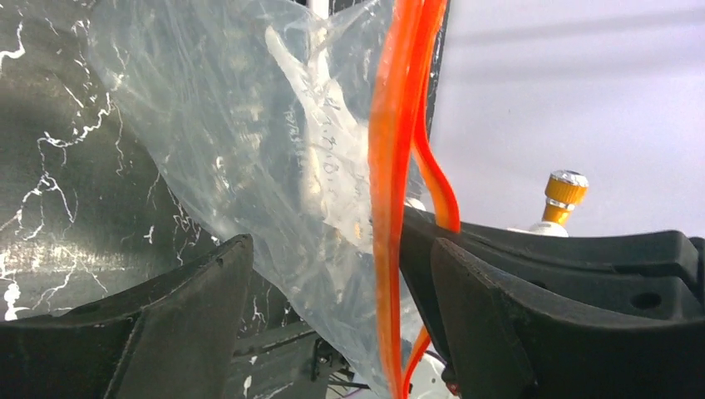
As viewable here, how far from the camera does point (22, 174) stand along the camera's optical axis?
24.9cm

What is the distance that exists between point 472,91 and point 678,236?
75.9cm

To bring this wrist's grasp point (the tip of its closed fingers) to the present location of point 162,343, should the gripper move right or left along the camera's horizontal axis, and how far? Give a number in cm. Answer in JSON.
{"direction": "left", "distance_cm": 3.8}

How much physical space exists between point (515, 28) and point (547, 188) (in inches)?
21.43

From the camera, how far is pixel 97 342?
0.058 meters

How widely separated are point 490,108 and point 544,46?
157 mm

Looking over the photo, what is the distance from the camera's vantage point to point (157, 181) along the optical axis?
32.7 centimetres

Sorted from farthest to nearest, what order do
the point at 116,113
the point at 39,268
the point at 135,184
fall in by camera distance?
1. the point at 135,184
2. the point at 116,113
3. the point at 39,268

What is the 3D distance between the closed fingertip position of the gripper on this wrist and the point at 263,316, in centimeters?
35.6

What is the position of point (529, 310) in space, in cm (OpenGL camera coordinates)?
(3.8, -2.2, -7.4)

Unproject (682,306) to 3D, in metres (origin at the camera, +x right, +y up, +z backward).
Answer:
(0.103, -0.032, -0.108)

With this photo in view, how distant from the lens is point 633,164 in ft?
2.123

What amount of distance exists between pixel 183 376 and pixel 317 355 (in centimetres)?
51.8

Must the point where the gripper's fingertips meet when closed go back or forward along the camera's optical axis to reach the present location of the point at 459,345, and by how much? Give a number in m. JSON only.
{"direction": "back", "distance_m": 0.033}

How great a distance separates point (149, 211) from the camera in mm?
326

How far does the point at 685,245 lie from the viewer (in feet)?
0.416

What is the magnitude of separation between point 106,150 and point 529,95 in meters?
0.764

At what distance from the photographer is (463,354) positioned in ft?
0.365

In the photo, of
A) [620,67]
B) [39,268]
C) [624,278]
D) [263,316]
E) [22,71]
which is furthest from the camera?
[620,67]

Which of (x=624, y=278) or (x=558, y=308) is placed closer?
(x=558, y=308)

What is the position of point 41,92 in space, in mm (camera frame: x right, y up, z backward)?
(-216, 78, -252)

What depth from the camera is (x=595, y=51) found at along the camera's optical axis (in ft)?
2.257

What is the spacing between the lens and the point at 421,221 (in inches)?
6.71

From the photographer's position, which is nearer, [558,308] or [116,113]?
[558,308]

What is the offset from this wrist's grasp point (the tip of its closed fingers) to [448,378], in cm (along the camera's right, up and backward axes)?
(5.0, -6.4, -1.7)

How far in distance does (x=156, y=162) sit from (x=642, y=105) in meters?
0.792
